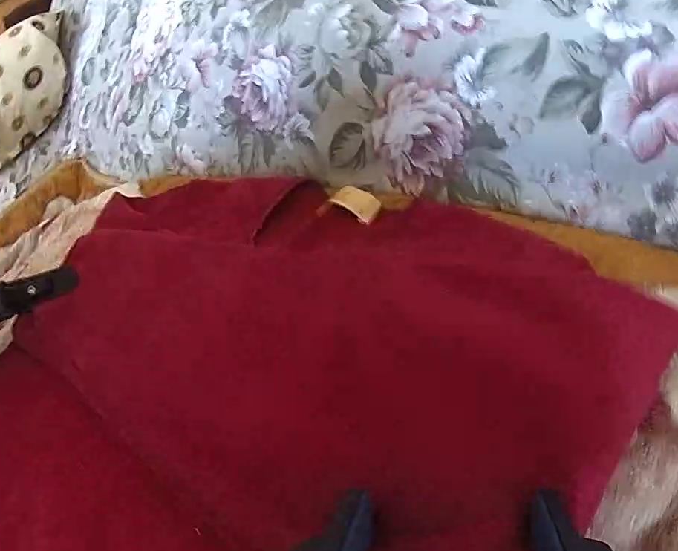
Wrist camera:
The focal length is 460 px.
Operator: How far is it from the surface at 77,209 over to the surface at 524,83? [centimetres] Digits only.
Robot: 49.5
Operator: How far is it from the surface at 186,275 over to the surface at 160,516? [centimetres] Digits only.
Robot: 13.0
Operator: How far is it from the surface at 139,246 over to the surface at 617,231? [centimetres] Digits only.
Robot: 29.7
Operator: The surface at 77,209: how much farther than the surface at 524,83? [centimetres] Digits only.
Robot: 25.1
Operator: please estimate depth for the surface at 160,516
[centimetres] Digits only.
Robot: 13.5
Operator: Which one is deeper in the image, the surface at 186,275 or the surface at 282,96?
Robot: surface at 282,96
